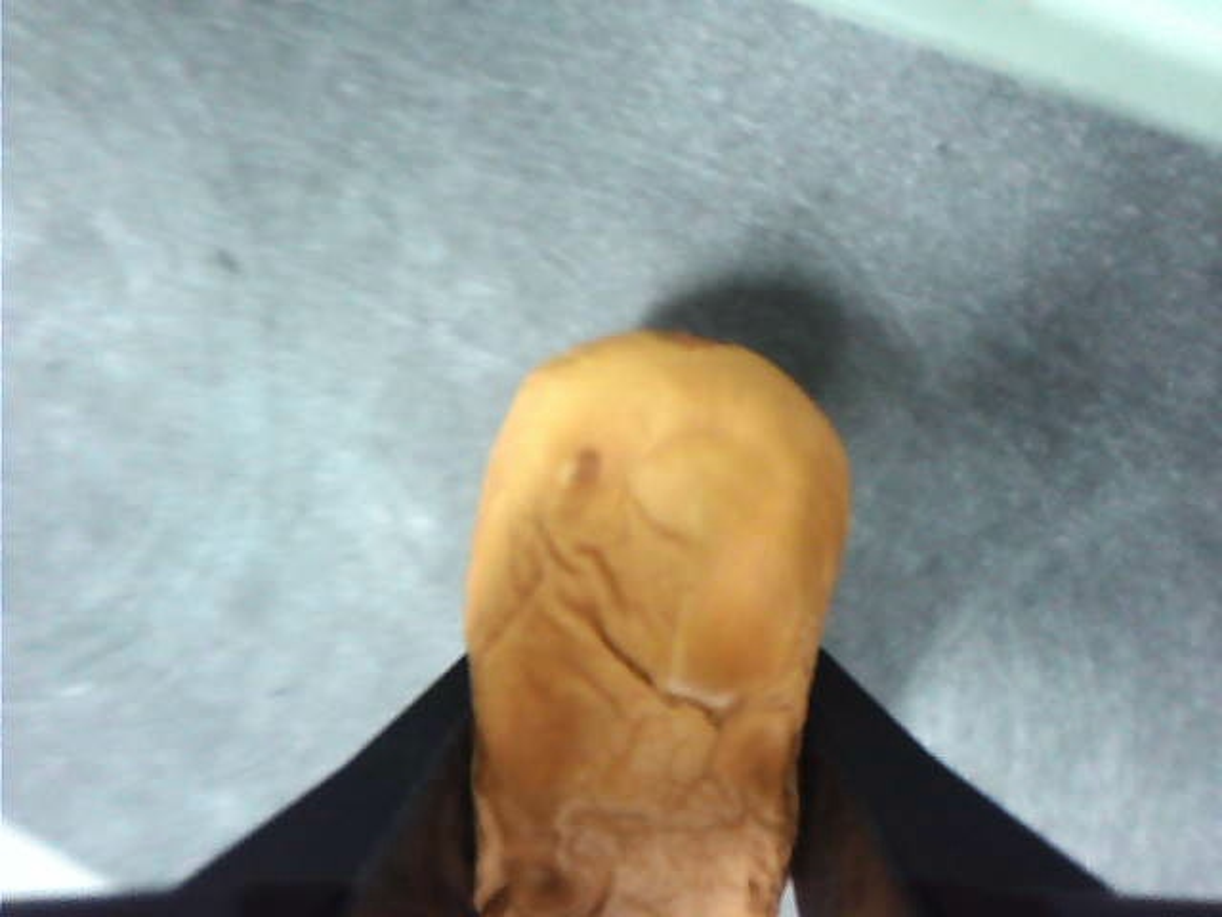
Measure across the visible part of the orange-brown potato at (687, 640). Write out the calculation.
True size ≈ 3.8 cm
Opposite edges: (467, 607), (813, 659)
Apparent size = √((813 - 467)² + (659 - 607)²) = 350 px
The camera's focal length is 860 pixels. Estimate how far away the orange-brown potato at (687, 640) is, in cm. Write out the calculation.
Depth = focal length × true size / apparent size = 860 × 3.8 / 350 = 9.3 cm
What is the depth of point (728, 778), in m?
0.090
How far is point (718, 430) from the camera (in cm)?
9.6
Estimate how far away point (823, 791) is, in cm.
8.0
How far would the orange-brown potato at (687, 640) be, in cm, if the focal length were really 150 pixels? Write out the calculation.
Depth = focal length × true size / apparent size = 150 × 3.8 / 350 = 1.6 cm
